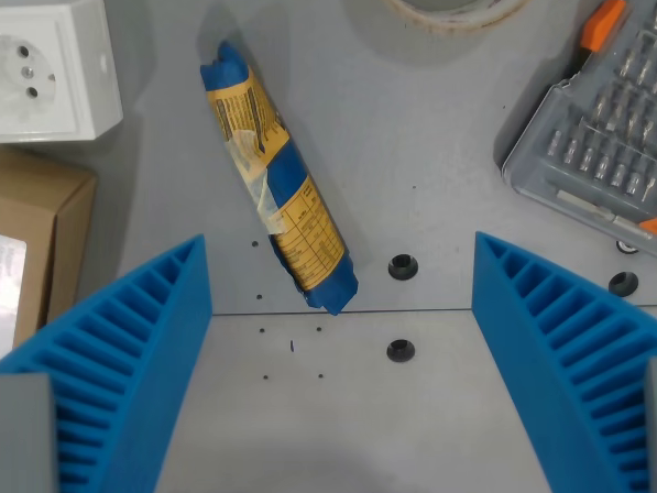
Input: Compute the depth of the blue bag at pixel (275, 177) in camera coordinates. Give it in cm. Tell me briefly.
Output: Measured from the camera, the blue bag at pixel (275, 177) is 34.3 cm away.
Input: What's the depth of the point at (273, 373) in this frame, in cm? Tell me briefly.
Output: The camera sees the point at (273, 373) at a depth of 43.2 cm.
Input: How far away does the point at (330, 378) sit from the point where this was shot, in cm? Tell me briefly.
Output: The depth of the point at (330, 378) is 43.4 cm.
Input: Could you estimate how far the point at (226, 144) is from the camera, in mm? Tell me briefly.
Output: Along the camera's viewing axis, the point at (226, 144) is 332 mm out.
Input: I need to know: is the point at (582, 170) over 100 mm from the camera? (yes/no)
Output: Yes
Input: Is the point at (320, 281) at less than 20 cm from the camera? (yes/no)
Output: No
